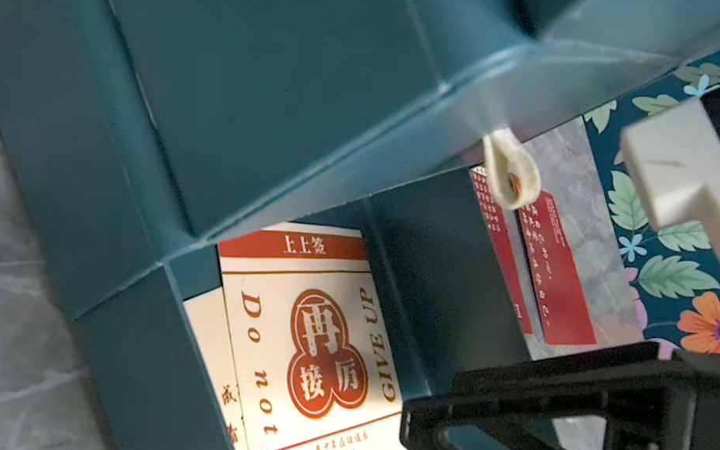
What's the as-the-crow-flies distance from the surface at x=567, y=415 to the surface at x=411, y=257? 14.6 cm.
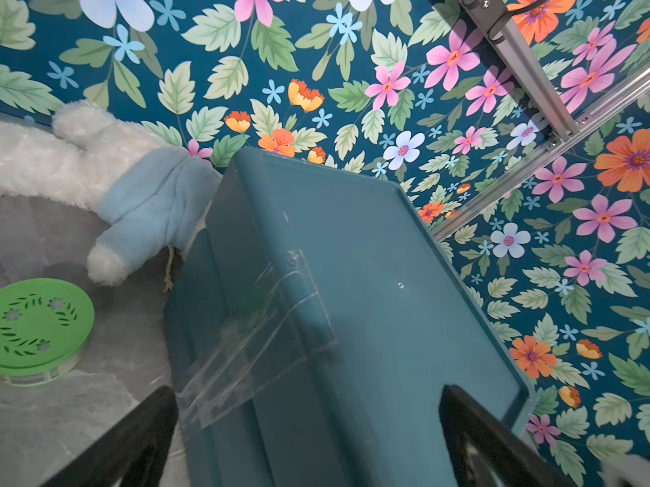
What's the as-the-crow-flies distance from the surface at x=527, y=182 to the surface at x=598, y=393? 46.5 cm.
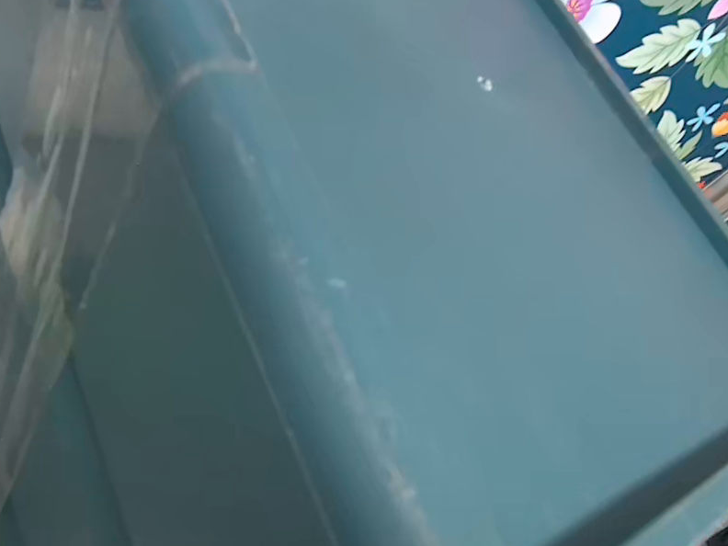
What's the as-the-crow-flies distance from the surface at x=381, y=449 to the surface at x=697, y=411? 9.9 cm.
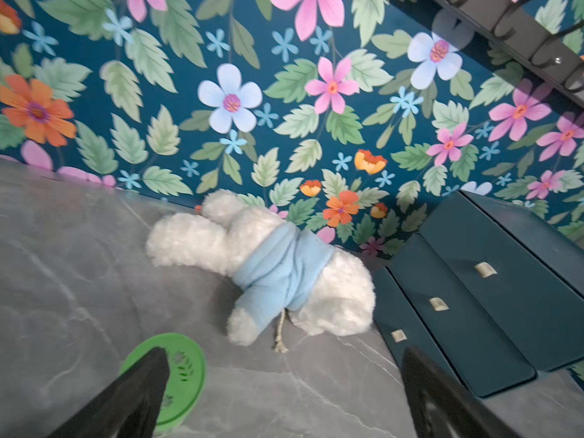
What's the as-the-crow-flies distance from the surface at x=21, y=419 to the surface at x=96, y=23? 39.9 cm.
